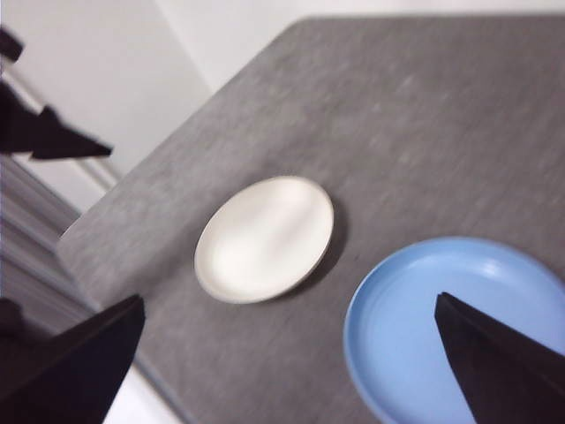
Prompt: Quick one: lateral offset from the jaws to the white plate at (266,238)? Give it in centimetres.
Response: left: 3.2 centimetres

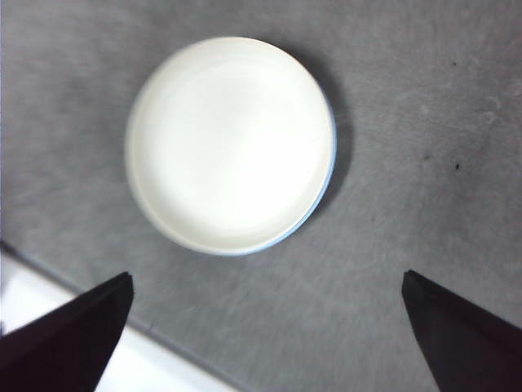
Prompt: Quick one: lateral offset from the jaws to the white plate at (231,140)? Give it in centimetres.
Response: left: 3.7 centimetres

